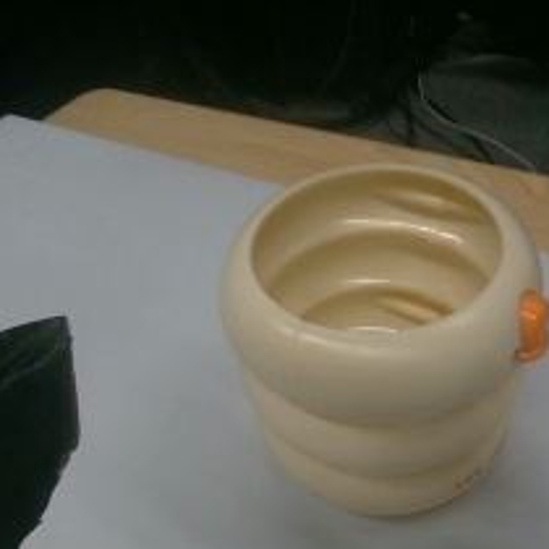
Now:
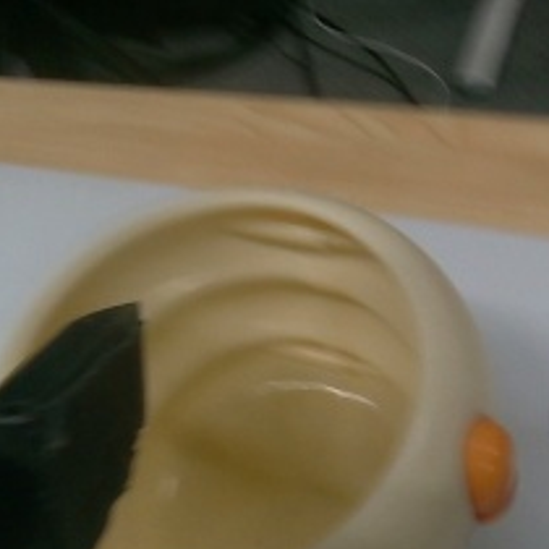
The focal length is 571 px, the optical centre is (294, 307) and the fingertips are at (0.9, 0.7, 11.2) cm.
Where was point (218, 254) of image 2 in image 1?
[364, 209]
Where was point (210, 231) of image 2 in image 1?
[362, 191]
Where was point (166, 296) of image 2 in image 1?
[321, 235]
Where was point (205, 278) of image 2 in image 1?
[352, 225]
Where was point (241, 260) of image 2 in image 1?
[380, 216]
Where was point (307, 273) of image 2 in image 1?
[425, 229]
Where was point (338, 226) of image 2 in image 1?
[463, 190]
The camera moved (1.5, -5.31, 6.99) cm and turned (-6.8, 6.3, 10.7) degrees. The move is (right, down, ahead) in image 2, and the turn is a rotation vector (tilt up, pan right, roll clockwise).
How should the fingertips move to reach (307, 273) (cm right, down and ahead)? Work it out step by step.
Match in image 1: (425, 229)
Lens distortion: small
Corrected for the turn = (425, 229) rotated by (6.8, -6.3, -10.7) degrees = (340, 143)
Shift in y = 143 - 273 = -130 px
Pixels from centre = 143 - 307 = -164 px
Depth = (focal length · move down - pixels from centre · move ahead) / shift = (571 · (-5.31) - (-164) · 6.99) / (-130) = (-3032.01 - (-1146.36)) / (-130) = -1885.65 / (-130) = 14.5 cm
Right of the camera = (x - centre x) · depth / focal length = (307 - 294) · 14.5 / 571 = 0.3 cm
Down from the camera = (y - centre y) · depth / focal length = (273 - 307) · 14.5 / 571 = -0.9 cm
Offset = (right, down, depth) - fingertips = (0.3, -0.9, 14.5) - (0.9, 0.7, 11.2) = (-0.6, -1.6, 3.3) cm
If I closed now, would that point be between the fingertips? no
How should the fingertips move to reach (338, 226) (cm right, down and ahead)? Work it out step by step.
Match in image 1: (463, 190)
Lens distortion: small
Corrected for the turn = (463, 190) rotated by (6.8, -6.3, -10.7) degrees = (371, 97)
Shift in y = 97 - 226 = -129 px
Pixels from centre = 97 - 307 = -210 px
Depth = (focal length · move down - pixels from centre · move ahead) / shift = (571 · (-5.31) - (-210) · 6.99) / (-129) = (-3032.01 - (-1467.9)) / (-129) = -1564.11 / (-129) = 12.1 cm
Right of the camera = (x - centre x) · depth / focal length = (338 - 294) · 12.1 / 571 = 0.9 cm
Down from the camera = (y - centre y) · depth / focal length = (226 - 307) · 12.1 / 571 = -1.7 cm
Offset = (right, down, depth) - fingertips = (0.9, -1.7, 12.1) - (0.9, 0.7, 11.2) = (0.0, -2.4, 0.9) cm
If I closed now, would that point be between the fingertips? no
